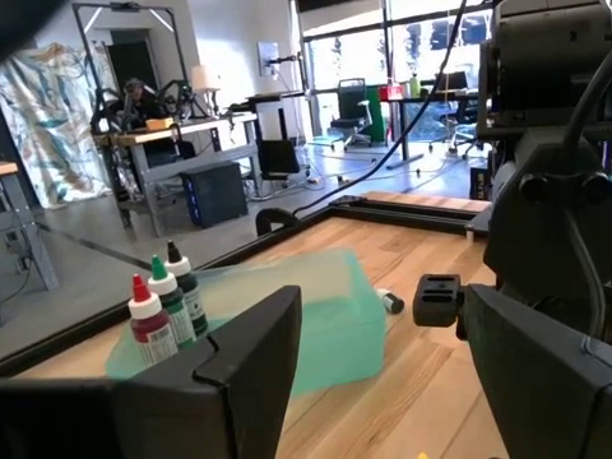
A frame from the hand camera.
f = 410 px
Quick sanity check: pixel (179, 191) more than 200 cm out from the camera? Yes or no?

yes

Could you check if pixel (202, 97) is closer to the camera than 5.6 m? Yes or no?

yes

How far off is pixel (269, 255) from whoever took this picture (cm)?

The camera is 72.5 cm from pixel (269, 255).

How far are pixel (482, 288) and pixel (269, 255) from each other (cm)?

They're about 63.6 cm apart.

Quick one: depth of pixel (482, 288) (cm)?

The camera is 9.8 cm from pixel (482, 288).

